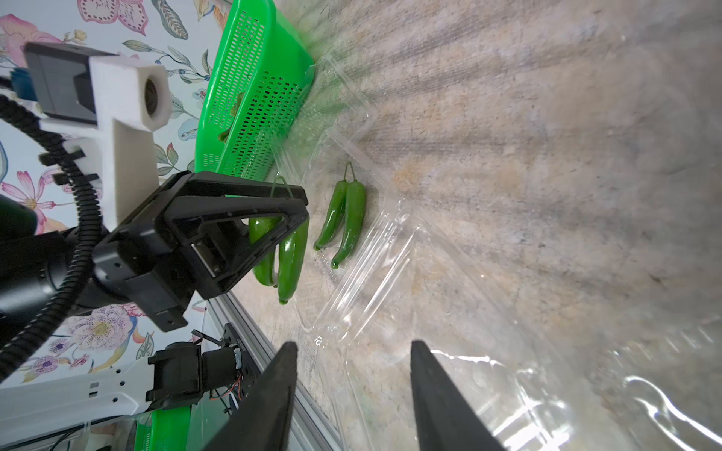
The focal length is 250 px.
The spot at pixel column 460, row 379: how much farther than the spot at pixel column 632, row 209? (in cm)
5.6
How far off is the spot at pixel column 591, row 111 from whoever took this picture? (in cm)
15.4
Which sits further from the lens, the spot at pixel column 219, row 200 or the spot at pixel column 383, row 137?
spot at pixel column 383, row 137
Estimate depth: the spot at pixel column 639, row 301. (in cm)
13.2
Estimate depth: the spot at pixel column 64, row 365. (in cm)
57.9
